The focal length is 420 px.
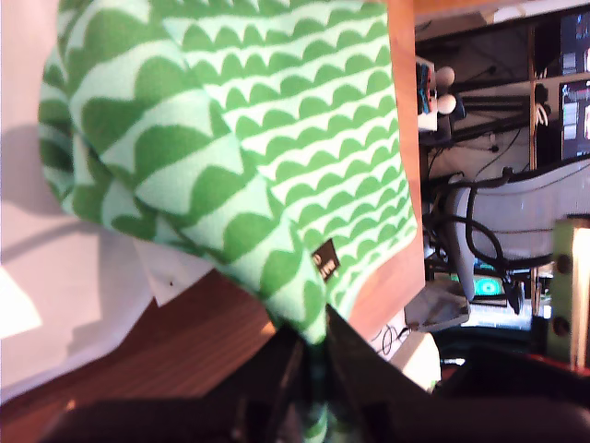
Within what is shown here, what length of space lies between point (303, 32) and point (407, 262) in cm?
30.7

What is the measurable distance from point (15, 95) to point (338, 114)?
0.155 m

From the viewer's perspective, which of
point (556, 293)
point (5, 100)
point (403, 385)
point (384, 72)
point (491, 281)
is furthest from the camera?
point (491, 281)

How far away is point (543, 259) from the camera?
2052 mm

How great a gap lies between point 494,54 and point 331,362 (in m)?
3.423

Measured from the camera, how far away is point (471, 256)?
87.86 inches

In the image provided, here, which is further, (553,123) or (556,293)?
(553,123)

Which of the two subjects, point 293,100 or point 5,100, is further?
point 293,100

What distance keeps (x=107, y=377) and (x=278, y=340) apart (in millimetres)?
86

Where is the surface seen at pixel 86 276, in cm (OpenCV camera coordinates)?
(-7.5, 1.7, 14.7)

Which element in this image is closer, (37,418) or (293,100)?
(37,418)

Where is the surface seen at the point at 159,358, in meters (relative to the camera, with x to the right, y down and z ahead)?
(-0.059, 0.055, 0.175)

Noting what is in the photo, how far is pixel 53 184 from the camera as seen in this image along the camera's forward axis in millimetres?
134

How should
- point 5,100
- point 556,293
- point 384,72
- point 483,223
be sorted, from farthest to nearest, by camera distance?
1. point 483,223
2. point 384,72
3. point 556,293
4. point 5,100

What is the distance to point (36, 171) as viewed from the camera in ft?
0.434

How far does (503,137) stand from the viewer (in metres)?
3.069

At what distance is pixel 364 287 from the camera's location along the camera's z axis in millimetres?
360

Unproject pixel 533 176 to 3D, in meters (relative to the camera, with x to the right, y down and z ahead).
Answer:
(1.141, -0.246, 2.062)

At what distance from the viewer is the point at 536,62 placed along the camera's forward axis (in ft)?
9.240

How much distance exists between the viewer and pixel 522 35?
2.884m

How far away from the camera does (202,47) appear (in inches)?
6.79

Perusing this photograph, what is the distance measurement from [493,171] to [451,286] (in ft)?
3.010

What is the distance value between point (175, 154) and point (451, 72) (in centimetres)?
205.3
